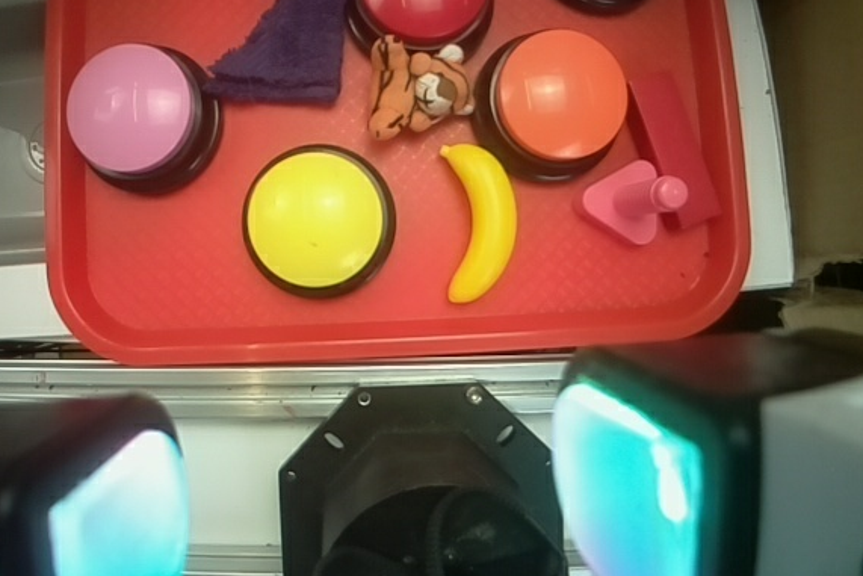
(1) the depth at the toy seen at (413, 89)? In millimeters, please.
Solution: 266 millimeters.
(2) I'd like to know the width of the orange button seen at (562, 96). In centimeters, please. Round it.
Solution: 8 centimeters.
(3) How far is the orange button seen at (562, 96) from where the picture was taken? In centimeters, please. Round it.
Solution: 26 centimeters.
